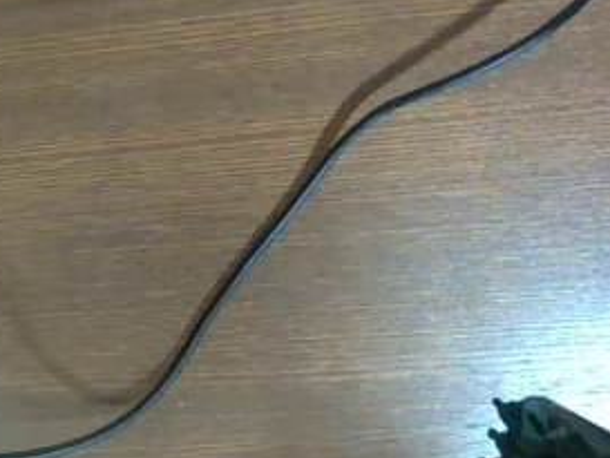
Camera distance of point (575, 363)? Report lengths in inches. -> Approx. 13.4 inches
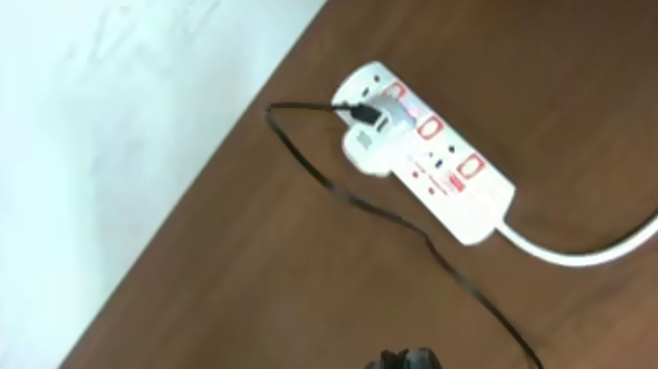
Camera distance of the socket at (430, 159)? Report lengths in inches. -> Approx. 18.6 inches
